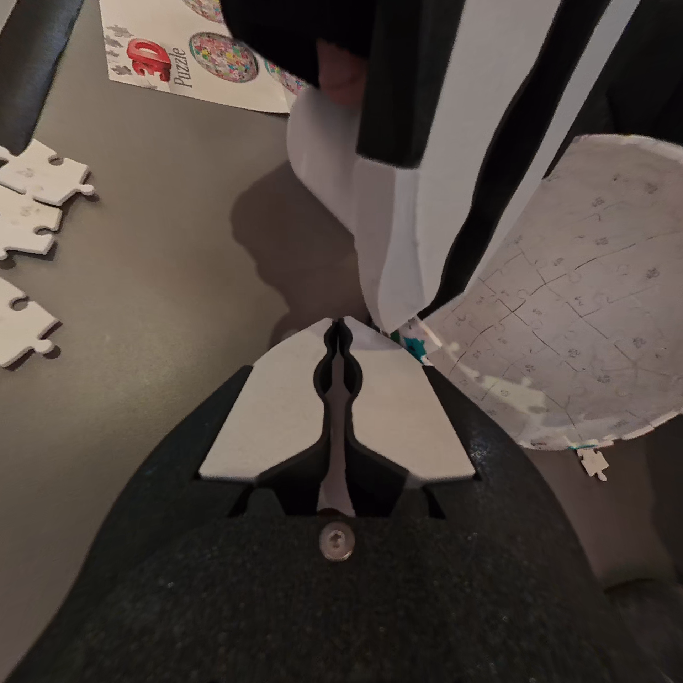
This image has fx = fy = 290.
pixel (218,225) ↔ pixel (595,94) distance (inches): 6.4
camera range to pixel (218,225) (inches): 6.4
camera depth of pixel (182,51) (inches): 7.5
distance camera to pixel (249,442) (inches): 2.8
front-most of pixel (495,102), pixel (571,213): pixel (495,102)
